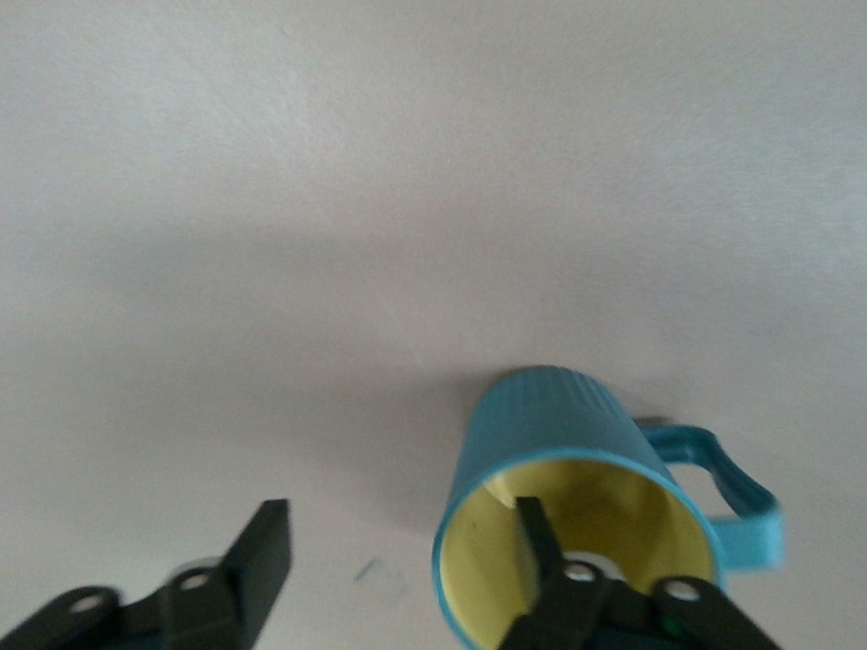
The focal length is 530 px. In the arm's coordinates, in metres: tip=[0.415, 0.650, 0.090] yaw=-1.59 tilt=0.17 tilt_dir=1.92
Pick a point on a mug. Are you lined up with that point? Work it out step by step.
Mug: pixel (552, 436)
Spot straight below the gripper: (442, 419)
Error right in the image ≈ 0.047 m
Error up in the image ≈ 0.024 m, ignoring height (the point only appears below the landing spot because of the viewpoint)
Image right, in the arm's axes = (cos(yaw), sin(yaw)) = (cos(-1.59), sin(-1.59)) = (-0.019, -1.000)
Image up, in the arm's axes = (-sin(yaw), cos(yaw)) = (1.000, -0.019)
Move = error right * image right + error up * image up = 0.047 * (-0.019, -1.000) + 0.024 * (1.000, -0.019) = (0.023, -0.047) m
Goal = tip + move = (0.415, 0.650) + (0.023, -0.047) = (0.438, 0.603) m
Distance to move = sqrt(0.023^2 + (-0.047)^2) = 0.052 m
Lined up (within 0.02 m)? 0.052 >= 0.02, so no
